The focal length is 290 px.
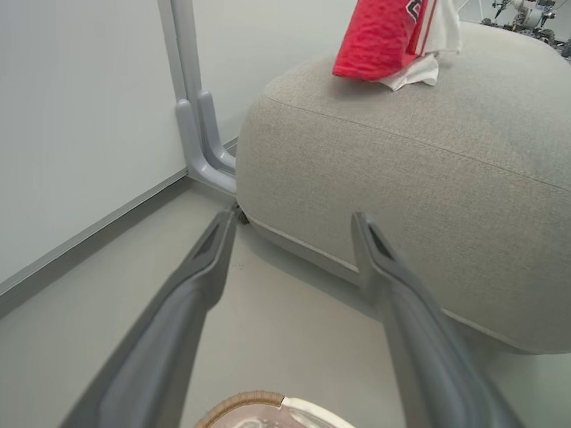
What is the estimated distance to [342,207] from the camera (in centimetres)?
40.0

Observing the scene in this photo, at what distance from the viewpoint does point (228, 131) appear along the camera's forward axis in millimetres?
788

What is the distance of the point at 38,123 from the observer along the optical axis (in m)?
0.402

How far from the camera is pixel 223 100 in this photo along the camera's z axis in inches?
28.52

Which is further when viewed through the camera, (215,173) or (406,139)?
(215,173)

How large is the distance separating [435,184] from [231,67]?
0.579m

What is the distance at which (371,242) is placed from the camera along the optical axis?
0.302 feet

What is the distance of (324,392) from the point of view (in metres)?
0.427

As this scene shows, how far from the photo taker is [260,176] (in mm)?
460

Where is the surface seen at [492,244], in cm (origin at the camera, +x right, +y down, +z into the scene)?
(23.5, 3.5, 32.4)

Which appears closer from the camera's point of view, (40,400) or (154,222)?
(40,400)

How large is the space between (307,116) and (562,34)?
11.577 feet

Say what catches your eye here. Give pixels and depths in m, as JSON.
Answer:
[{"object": "seat", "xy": [438, 178], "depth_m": 0.329}, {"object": "red jersey", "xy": [379, 35], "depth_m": 0.355}]

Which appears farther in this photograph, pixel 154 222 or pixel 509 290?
pixel 154 222

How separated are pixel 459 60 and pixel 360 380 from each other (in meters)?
0.543

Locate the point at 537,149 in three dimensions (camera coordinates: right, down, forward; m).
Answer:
(0.280, -0.071, 0.310)

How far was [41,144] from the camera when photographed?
415 mm

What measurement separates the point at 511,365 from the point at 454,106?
1.415 ft
